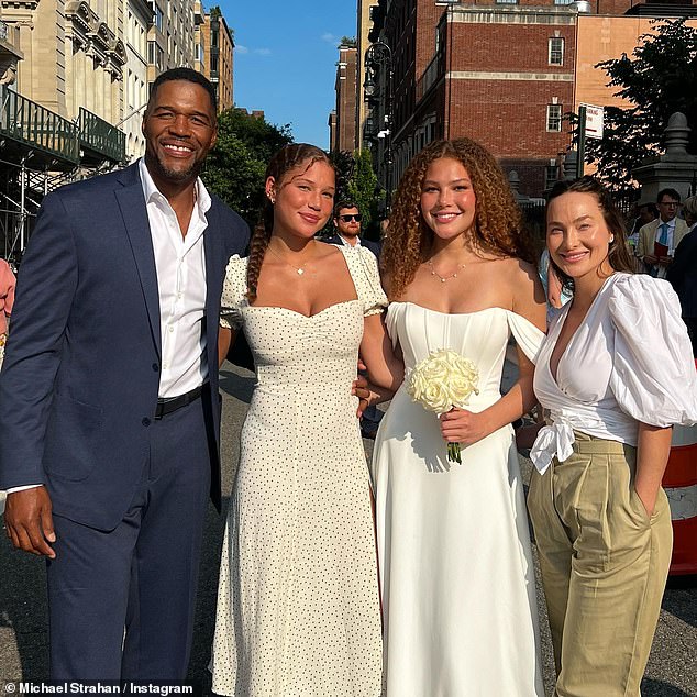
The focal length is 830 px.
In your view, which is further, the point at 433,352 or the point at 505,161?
the point at 505,161

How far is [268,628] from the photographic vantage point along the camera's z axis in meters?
3.47

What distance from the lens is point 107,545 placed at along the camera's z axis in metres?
3.14

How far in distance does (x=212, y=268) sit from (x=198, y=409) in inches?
22.9

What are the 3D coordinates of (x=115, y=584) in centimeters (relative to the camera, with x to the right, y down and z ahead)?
(-88, 89, 316)

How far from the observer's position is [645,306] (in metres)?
2.89

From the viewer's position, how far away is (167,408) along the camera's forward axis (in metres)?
3.27

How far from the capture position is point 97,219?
3.06 meters

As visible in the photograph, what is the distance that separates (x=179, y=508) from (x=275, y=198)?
138cm

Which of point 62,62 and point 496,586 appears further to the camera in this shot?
point 62,62

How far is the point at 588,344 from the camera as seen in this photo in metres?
3.06

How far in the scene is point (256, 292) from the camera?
11.8 ft

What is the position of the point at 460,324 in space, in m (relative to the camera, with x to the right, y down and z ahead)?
(0.48, -0.10, 3.59)

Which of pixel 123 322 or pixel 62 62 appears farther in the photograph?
pixel 62 62

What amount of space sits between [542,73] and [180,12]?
38.6 m

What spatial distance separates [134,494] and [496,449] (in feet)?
4.92

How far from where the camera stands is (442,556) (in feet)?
11.8

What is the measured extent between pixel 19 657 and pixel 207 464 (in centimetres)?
186

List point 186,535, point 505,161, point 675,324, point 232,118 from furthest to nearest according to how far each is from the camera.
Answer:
point 232,118, point 505,161, point 186,535, point 675,324

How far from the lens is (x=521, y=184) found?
143 ft

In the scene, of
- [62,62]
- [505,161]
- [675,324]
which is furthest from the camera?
[505,161]

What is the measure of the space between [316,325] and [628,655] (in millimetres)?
1733

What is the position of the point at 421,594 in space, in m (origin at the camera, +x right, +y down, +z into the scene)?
(0.32, 1.07, 3.63)
